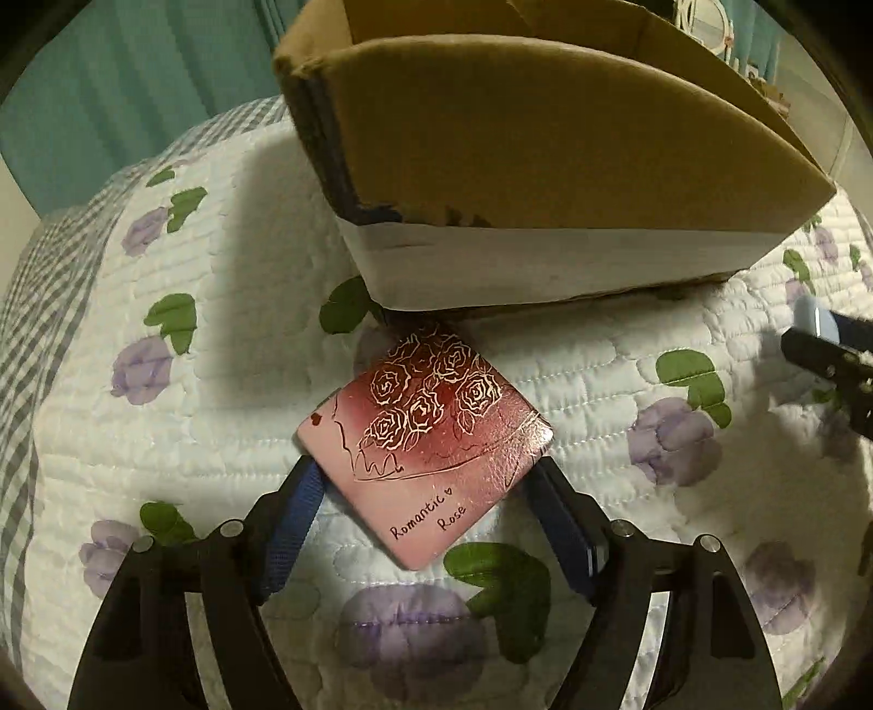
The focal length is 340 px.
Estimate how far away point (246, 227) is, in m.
0.16
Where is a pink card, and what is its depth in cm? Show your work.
Position in the image: (423, 442)
Opposite edges: (352, 505), (499, 373)
Size in pixels = √((499 - 352)² + (505 - 373)²) = 198 px
Real size ≈ 6.8 cm
Distance = focal length × real size / size in pixels = 340 × 6.8 / 198 = 11.7 cm
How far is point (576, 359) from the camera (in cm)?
12.6
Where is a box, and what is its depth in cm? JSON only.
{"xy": [495, 151], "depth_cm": 5.2}
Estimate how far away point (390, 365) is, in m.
0.12
